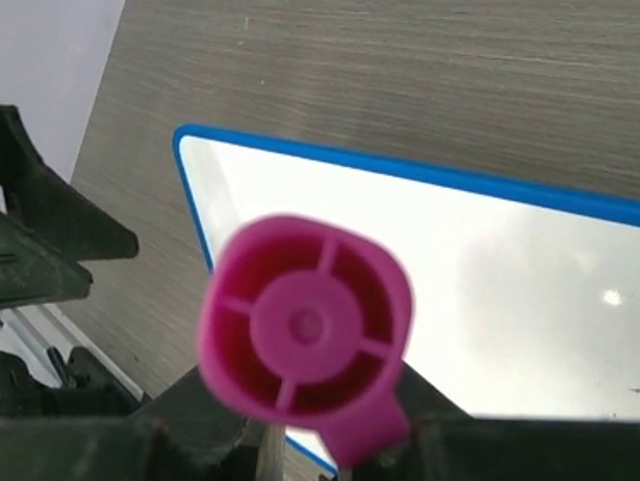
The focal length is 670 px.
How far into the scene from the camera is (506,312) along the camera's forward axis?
0.241 meters

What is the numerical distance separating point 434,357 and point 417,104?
7.68 inches

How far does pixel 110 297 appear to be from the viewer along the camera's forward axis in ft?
2.142

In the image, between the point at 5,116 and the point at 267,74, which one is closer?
the point at 5,116

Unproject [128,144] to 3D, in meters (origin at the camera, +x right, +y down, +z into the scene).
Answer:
(-0.194, -0.098, 0.677)

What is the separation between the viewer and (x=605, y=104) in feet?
1.116

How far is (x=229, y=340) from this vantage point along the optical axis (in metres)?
0.062

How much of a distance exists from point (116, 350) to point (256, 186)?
0.370 metres

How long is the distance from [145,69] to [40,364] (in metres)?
0.337

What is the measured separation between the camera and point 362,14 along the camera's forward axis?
47.4cm

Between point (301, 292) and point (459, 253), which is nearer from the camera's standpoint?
point (301, 292)

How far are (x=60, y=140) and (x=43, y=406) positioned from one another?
14.73 inches

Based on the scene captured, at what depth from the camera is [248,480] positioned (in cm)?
6.3

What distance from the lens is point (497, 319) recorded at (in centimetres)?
24.6

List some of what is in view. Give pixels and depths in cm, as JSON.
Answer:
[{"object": "marker", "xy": [306, 328], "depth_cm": 6.1}]

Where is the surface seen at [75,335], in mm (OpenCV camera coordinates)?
(-250, 97, 687)

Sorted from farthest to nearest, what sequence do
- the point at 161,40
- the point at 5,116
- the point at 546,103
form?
the point at 161,40
the point at 5,116
the point at 546,103

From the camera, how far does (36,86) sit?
29.93 inches
